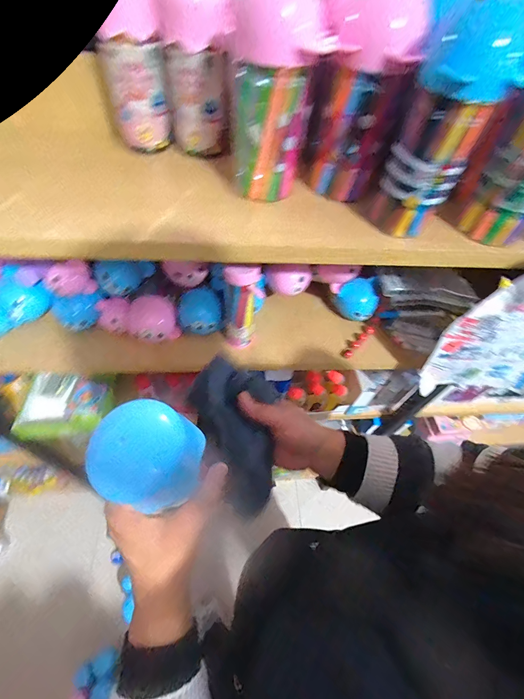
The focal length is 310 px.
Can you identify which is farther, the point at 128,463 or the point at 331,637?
the point at 331,637

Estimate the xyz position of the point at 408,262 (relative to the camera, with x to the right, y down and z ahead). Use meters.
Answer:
(0.184, -0.109, 0.389)

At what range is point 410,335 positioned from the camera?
59.9 cm

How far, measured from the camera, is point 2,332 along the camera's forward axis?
0.503m

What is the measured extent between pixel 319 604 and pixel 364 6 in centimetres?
63.4

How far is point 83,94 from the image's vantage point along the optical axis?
44.9 centimetres

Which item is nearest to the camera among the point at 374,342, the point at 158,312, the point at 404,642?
the point at 404,642

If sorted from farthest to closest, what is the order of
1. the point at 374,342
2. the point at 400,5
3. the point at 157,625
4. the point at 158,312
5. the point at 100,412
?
1. the point at 100,412
2. the point at 374,342
3. the point at 158,312
4. the point at 400,5
5. the point at 157,625

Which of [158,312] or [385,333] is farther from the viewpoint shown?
[385,333]

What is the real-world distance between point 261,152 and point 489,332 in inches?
15.91

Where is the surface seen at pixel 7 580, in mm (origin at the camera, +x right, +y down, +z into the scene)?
(-884, 802, 1071)

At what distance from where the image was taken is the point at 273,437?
12.91 inches

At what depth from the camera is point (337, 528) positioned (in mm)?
327

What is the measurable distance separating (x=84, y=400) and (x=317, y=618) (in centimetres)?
58.6

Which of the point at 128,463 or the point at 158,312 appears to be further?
the point at 158,312

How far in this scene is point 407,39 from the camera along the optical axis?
30.4cm

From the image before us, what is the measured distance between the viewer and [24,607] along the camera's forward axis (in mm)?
1090

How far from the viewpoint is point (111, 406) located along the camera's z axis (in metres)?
0.686

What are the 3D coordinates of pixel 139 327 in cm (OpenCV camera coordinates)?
(-21.2, -3.8, 53.3)

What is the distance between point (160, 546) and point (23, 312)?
1.467ft

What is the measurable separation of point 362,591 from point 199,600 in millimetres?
156

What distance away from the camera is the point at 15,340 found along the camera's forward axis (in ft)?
1.698

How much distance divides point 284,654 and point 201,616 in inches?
3.17
